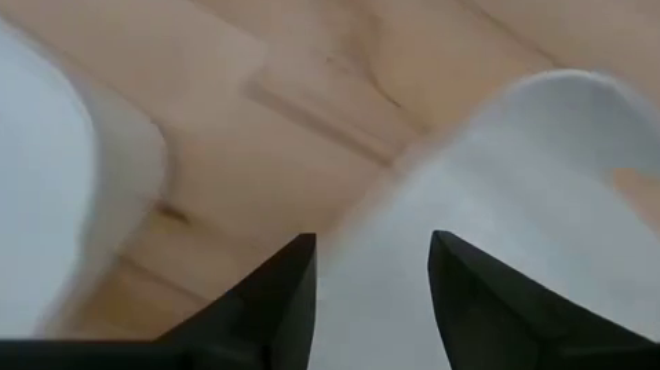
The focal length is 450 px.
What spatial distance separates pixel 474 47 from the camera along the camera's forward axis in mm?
173

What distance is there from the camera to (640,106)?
0.177 metres

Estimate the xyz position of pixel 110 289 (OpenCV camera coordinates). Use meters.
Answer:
(-0.084, 0.040, 0.169)

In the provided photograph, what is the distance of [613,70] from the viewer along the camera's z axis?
17.6cm

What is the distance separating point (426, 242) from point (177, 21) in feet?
0.422

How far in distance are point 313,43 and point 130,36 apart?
2.75 inches

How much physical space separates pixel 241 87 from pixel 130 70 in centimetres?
4.3

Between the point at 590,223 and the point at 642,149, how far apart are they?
0.037m

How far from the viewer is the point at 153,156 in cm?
16.8

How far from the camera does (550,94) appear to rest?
0.175 meters

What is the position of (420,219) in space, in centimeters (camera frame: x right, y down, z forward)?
(3.5, 1.3, 17.4)

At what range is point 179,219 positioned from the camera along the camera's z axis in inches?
6.69

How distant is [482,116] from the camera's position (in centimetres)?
17.4

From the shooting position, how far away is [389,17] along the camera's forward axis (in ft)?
0.562

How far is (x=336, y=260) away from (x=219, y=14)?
10.5 cm

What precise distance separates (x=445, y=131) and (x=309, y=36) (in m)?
0.065

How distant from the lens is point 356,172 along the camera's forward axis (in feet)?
0.566

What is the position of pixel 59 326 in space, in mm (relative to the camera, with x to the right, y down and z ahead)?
(-103, 54, 168)
